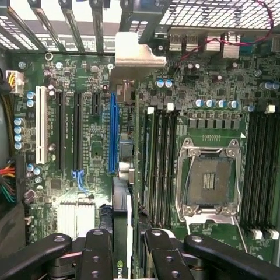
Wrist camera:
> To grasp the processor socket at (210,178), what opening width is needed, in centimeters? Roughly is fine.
Approximately 7 cm
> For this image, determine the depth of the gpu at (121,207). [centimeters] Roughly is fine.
Approximately 13 cm
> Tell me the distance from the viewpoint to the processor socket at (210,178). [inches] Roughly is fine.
Approximately 11 in
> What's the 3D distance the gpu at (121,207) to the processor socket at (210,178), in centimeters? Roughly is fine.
Approximately 18 cm
